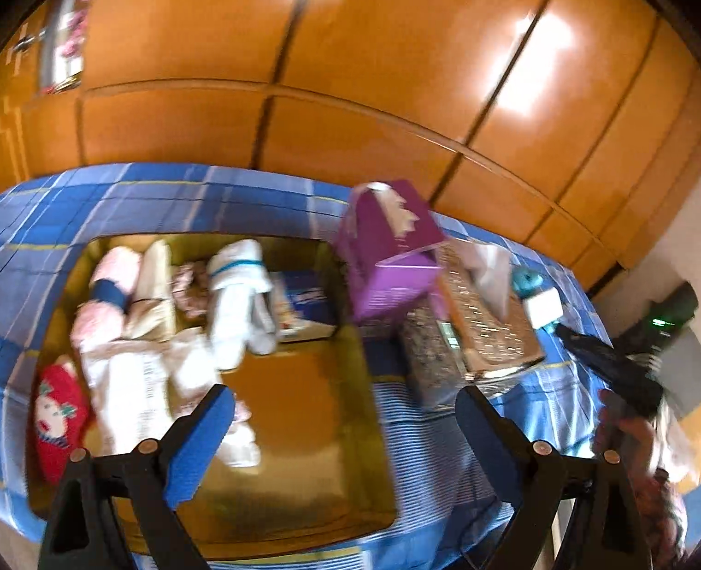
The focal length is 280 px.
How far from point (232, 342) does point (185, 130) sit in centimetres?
41.0

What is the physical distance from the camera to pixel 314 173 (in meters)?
0.52

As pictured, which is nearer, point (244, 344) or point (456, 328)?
point (456, 328)

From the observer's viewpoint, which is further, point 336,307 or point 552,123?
point 552,123

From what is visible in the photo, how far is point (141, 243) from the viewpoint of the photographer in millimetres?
241

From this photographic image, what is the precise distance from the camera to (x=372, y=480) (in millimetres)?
182

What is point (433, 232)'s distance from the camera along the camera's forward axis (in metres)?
0.21

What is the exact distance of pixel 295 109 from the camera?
0.41 m

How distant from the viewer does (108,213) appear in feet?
0.96

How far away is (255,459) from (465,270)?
25.6 cm

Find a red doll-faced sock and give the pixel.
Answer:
(58, 412)

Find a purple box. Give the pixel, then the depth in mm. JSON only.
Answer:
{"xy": [387, 251], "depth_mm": 210}

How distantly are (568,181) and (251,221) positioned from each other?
811 mm

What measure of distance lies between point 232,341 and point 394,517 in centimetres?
19.4

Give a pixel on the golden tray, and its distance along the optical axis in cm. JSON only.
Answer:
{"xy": [300, 504], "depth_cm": 17.2}

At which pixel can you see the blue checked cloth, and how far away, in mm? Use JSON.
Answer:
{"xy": [161, 196], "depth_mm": 348}

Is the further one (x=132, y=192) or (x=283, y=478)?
(x=132, y=192)

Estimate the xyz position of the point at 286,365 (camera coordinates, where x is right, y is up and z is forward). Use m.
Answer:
(-0.060, -0.075, 0.254)

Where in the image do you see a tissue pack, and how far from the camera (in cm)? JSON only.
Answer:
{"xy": [308, 301], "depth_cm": 27.5}

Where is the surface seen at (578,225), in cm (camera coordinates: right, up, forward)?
(78.4, 22.1, 72.9)

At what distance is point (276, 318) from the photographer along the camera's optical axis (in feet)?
0.84

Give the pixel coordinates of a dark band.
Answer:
(109,283)

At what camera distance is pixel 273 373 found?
0.803 feet
